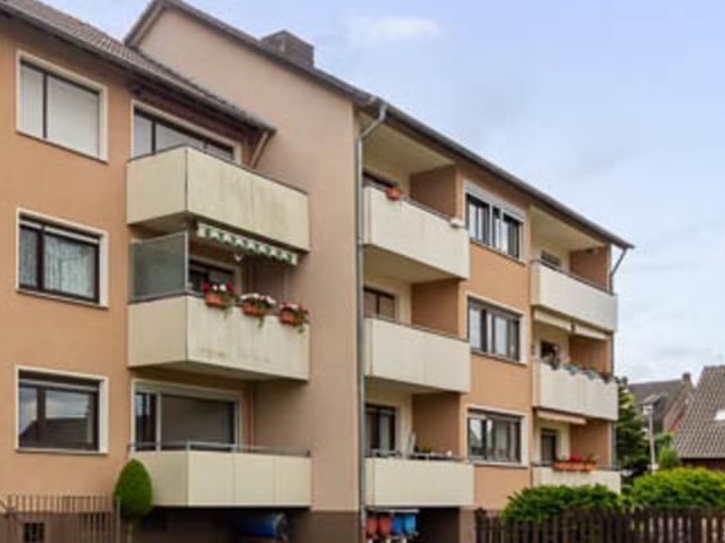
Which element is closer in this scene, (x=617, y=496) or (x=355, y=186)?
(x=617, y=496)

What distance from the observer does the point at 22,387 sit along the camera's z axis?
22.6m

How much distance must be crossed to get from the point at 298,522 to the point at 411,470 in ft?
9.97

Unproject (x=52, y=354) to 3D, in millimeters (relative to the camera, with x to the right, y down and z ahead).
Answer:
(-5806, 1553, 23151)

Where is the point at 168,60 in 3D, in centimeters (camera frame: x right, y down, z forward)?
(-479, -521, 3066)

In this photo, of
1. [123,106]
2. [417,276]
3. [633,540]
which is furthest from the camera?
[417,276]

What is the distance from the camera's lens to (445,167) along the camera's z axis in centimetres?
3313

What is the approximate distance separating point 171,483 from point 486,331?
13172mm

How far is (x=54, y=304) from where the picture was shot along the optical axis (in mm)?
23282

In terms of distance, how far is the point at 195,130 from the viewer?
1087 inches

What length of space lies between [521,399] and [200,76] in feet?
44.0

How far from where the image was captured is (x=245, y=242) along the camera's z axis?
26.1 m

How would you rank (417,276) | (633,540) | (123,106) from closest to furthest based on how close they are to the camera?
1. (633,540)
2. (123,106)
3. (417,276)

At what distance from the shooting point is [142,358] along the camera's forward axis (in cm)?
2468

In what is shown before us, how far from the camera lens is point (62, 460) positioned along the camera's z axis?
2305cm

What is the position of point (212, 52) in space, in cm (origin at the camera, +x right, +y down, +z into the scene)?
(-362, -528, 3000)

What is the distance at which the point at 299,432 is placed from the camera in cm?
2787

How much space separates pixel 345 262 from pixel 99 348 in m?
6.13

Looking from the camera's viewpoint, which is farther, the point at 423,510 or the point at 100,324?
the point at 423,510

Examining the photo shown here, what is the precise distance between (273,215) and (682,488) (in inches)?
401

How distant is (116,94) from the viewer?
25.4 meters

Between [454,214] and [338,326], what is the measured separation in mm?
6795
